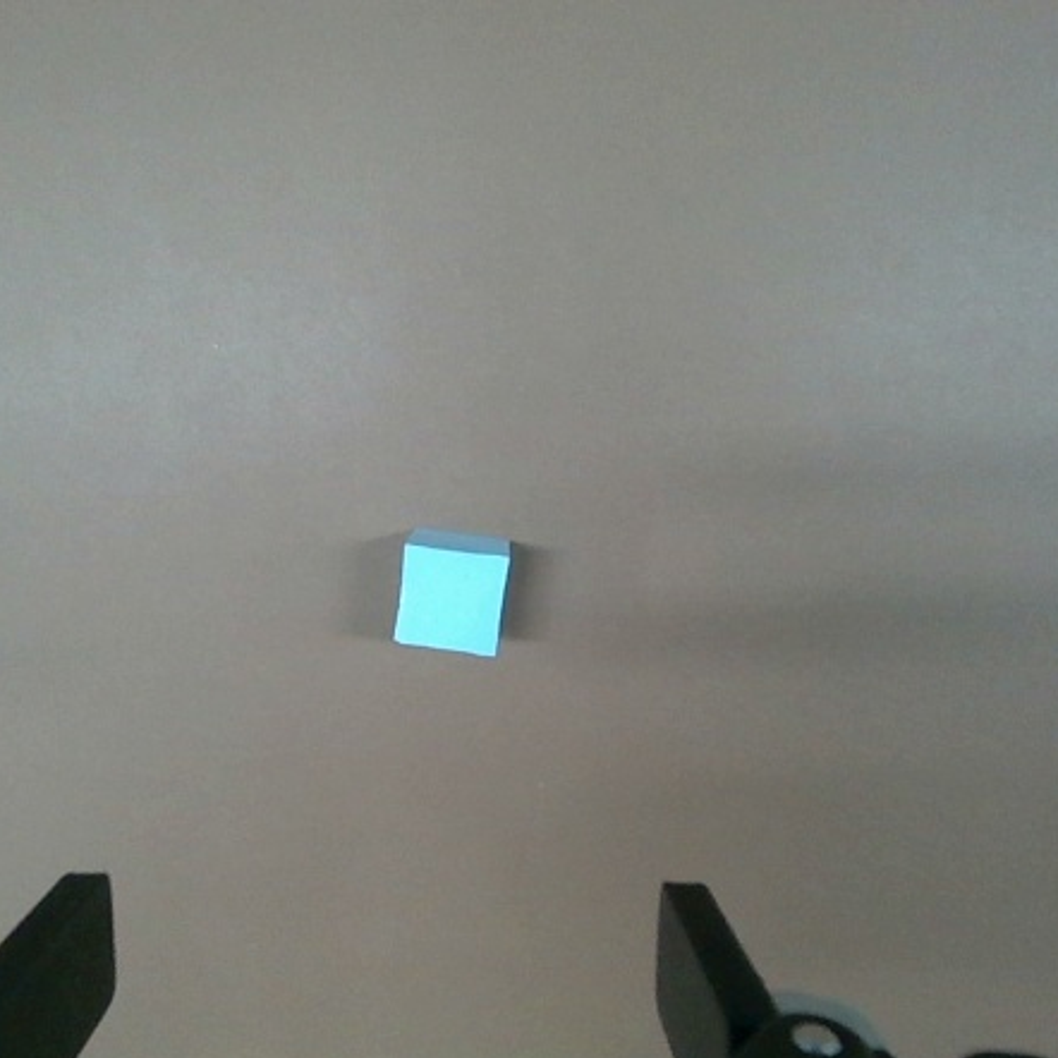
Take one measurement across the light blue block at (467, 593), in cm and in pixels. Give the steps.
True span ≈ 5.8 cm
Edge pixels: (402, 585), (504, 598)
Span in the image = √((504 - 402)² + (598 - 585)²) = 103 px
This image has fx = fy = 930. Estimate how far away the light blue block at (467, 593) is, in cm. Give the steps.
Depth = focal length × true span / span in the image = 930 × 5.8 / 103 = 52.4 cm
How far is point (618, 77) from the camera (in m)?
0.54
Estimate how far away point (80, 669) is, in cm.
61.4
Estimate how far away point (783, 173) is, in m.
0.54
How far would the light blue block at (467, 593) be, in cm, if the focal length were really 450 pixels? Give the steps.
Depth = focal length × true span / span in the image = 450 × 5.8 / 103 = 25.3 cm
